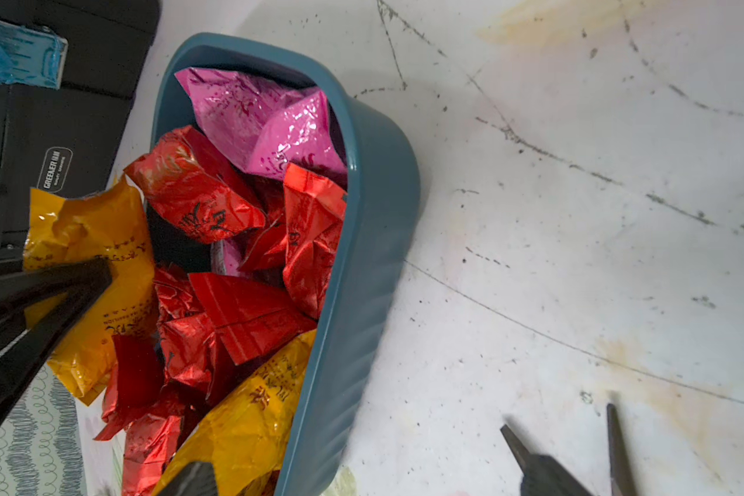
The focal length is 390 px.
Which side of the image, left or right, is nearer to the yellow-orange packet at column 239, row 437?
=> left
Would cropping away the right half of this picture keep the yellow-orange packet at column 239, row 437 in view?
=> yes
